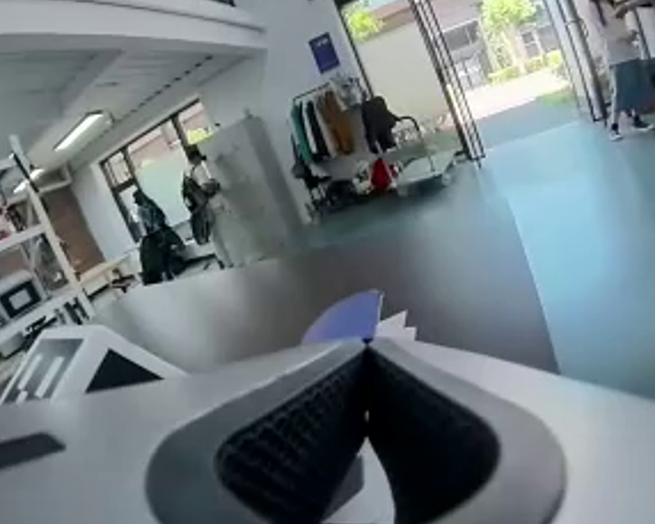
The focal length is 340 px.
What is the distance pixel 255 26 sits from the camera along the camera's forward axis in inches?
137.99

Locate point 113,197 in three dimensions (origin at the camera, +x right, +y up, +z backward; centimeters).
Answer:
(-385.6, 97.1, -571.9)

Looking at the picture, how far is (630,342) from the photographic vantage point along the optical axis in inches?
40.71

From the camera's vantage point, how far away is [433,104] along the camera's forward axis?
3675 mm

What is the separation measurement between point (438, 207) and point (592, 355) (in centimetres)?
198.9

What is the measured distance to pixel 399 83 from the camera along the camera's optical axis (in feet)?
12.086

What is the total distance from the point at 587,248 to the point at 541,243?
0.929ft

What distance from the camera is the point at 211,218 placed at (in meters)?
4.188

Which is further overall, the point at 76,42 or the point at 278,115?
the point at 278,115

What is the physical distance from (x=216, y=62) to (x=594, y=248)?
4.644 m

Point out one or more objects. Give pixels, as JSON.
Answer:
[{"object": "notebook", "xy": [349, 319]}]

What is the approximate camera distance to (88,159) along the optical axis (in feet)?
17.846

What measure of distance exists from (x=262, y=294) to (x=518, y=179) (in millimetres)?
2716

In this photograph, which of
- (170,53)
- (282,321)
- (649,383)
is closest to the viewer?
(282,321)

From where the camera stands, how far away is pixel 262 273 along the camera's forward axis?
835 mm

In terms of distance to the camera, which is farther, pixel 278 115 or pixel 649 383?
pixel 278 115

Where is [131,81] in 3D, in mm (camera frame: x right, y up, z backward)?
(-2467, 2052, -3570)

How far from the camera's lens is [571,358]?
1162mm
